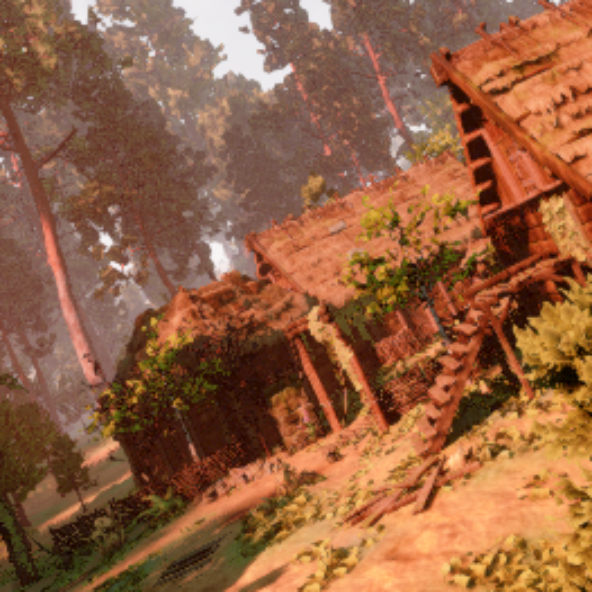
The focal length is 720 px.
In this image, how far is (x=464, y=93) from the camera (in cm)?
1819

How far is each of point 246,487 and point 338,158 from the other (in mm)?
54387

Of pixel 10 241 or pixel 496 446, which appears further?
pixel 10 241

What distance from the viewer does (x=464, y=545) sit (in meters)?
11.0

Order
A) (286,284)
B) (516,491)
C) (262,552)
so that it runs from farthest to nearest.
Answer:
(286,284) → (262,552) → (516,491)

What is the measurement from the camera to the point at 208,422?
27.5 metres

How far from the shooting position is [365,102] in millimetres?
72257

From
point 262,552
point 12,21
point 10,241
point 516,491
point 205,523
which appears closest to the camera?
point 516,491

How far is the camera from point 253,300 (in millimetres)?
29764

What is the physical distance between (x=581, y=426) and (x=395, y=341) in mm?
24053

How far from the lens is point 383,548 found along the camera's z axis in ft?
40.0

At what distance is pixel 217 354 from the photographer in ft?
86.5

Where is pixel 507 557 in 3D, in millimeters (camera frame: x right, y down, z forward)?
(2943, 3412, 10273)

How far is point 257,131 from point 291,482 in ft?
200

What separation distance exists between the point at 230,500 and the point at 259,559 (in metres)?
6.79

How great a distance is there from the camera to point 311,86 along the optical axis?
250 feet

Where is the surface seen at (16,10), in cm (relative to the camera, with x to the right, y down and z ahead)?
(-2328, -2459, 6152)

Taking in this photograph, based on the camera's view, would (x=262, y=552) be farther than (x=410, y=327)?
No

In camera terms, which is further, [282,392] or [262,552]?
[282,392]

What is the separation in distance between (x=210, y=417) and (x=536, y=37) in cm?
1735

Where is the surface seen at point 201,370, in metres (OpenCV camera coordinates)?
(-2.87, 2.14, 25.37)

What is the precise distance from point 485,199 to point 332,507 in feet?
32.8

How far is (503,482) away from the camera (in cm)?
1223
